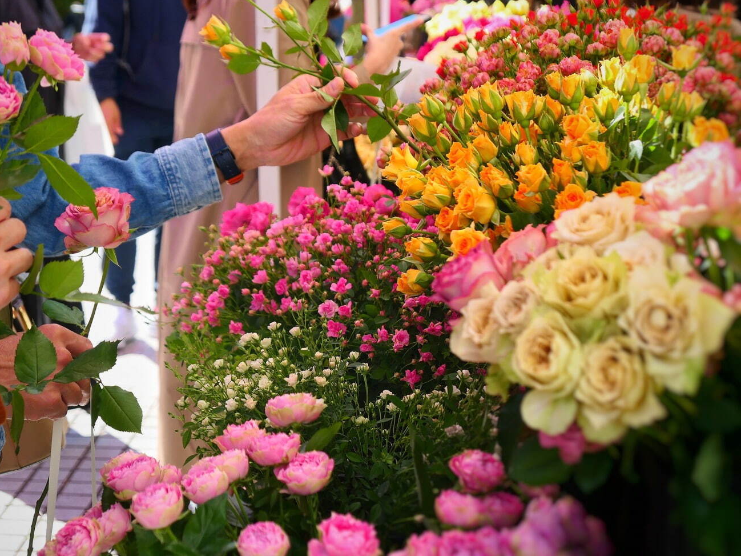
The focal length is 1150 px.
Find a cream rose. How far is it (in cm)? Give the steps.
Pixel: (547, 372)
Opposite edges: (546, 312), (549, 434)
Span in pixels = √((549 − 546)² + (434 − 312)²) = 122 px
True span ≈ 7.8 cm
Depth = focal length × true span ÷ span in pixels = 1150 × 7.8 ÷ 122 = 73.5 cm
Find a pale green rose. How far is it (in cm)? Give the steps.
Pixel: (615, 391)
Opposite edges: (615, 336), (615, 439)
Span in pixels = 439 − 336 = 103 px
True span ≈ 6.5 cm
Depth = focal length × true span ÷ span in pixels = 1150 × 6.5 ÷ 103 = 72.6 cm
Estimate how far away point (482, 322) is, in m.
0.776
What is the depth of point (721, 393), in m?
0.710
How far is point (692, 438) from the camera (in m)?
0.719
